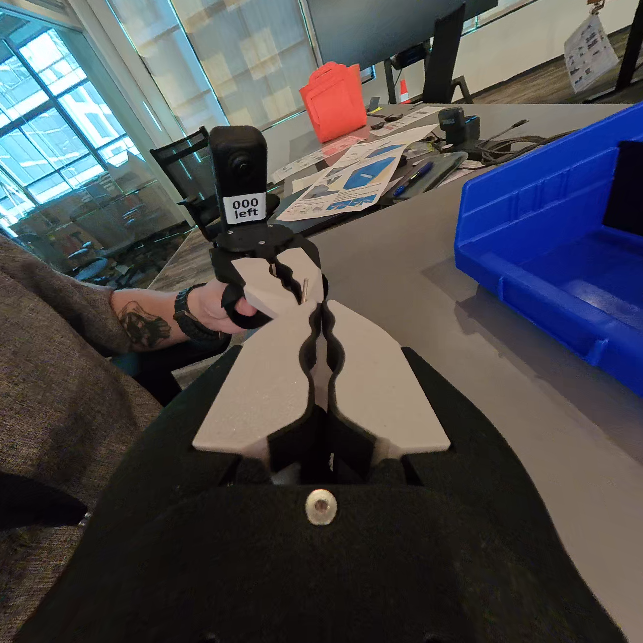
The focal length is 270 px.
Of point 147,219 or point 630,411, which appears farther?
point 147,219

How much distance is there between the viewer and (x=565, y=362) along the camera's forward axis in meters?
0.194

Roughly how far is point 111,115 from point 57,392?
206.45 inches

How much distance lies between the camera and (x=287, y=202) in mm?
824

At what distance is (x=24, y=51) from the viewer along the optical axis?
10.446ft

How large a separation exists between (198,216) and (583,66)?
344.6cm

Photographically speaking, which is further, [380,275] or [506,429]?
[380,275]

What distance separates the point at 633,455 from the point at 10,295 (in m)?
0.432

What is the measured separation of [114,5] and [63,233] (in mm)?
2861

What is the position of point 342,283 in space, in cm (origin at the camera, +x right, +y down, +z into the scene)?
(2.9, -5.3, 37.0)

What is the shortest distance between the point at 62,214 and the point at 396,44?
459.0cm

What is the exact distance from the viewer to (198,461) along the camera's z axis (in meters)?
0.061

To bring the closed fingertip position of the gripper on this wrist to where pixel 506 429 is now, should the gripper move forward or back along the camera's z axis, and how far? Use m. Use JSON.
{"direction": "forward", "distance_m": 0.032}

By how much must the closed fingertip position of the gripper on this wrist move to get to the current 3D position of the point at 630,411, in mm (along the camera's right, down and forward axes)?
(185, 62, 16)

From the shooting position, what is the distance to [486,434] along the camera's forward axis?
0.068m

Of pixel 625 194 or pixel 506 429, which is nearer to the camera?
pixel 506 429

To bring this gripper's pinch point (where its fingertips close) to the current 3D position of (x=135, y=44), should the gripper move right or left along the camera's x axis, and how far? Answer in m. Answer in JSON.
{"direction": "left", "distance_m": 2.434}

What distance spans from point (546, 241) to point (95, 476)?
43.8cm

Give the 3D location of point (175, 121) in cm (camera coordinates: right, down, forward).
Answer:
(-216.7, -297.8, 400.9)

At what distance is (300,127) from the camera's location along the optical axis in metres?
4.163

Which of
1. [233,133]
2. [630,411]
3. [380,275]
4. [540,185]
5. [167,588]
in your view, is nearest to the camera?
[167,588]

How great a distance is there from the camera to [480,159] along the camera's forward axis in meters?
0.567

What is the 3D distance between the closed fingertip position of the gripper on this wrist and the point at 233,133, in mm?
166

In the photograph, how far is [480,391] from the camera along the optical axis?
0.200 metres

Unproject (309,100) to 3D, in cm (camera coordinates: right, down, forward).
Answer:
(-6.1, -117.0, 142.7)

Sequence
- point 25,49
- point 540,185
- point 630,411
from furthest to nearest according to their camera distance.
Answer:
1. point 25,49
2. point 540,185
3. point 630,411

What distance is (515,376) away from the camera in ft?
0.656
